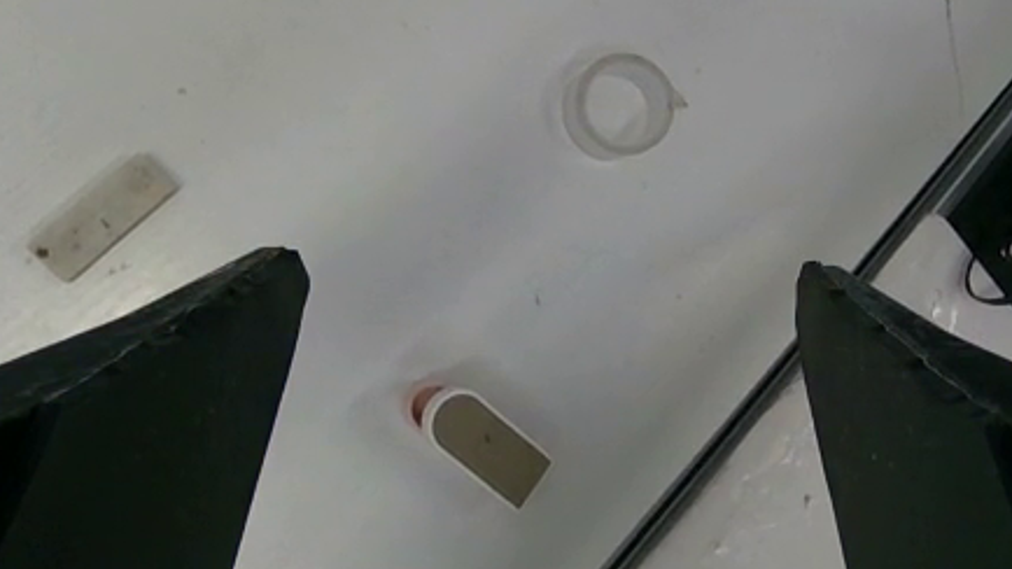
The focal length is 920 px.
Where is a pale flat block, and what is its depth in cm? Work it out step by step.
Pixel: (103, 218)
Endpoints: (42, 265), (160, 164)
Size in pixels = √((160 − 42)² + (265 − 164)²) = 155 px
True size ≈ 5.8 cm
Distance = focal length × true size / size in pixels = 920 × 5.8 / 155 = 34.4 cm
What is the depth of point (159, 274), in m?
0.368
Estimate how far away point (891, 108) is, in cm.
51.9
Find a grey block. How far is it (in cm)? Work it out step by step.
Pixel: (483, 448)
Endpoints: (456, 463), (498, 414)
Size in pixels = √((498 − 456)² + (463 − 414)²) = 65 px
True size ≈ 2.5 cm
Distance = focal length × true size / size in pixels = 920 × 2.5 / 65 = 35.4 cm
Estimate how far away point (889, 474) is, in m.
0.104
